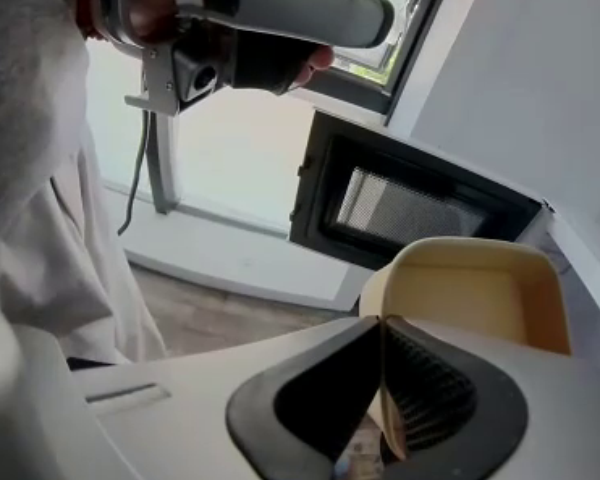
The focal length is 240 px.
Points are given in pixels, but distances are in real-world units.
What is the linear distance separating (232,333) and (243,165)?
27.81 inches

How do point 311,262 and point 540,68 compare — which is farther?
point 311,262

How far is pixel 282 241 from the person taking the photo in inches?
48.60

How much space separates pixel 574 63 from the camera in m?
0.234

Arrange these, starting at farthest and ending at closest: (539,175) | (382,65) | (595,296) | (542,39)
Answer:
(382,65) > (539,175) > (542,39) > (595,296)

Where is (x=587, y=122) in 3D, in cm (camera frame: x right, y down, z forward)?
(73.4, -29.8, 29.6)

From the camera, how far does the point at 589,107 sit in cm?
27.3

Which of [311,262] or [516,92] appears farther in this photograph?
[311,262]

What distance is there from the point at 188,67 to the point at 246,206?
45.55 inches

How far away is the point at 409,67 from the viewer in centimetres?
58.1

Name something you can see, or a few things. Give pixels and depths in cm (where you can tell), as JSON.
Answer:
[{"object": "black microwave", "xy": [405, 209], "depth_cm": 32.2}, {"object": "container", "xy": [485, 298]}]

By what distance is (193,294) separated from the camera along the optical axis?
1.075m

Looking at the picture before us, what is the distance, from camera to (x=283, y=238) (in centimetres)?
124.7

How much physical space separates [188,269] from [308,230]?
33.59 inches

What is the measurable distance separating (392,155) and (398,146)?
0.61 inches

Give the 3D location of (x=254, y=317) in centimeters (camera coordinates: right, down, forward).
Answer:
(-19.3, 31.9, 105.0)

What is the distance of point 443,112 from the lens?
44.5cm

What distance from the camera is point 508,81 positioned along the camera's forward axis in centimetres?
34.0
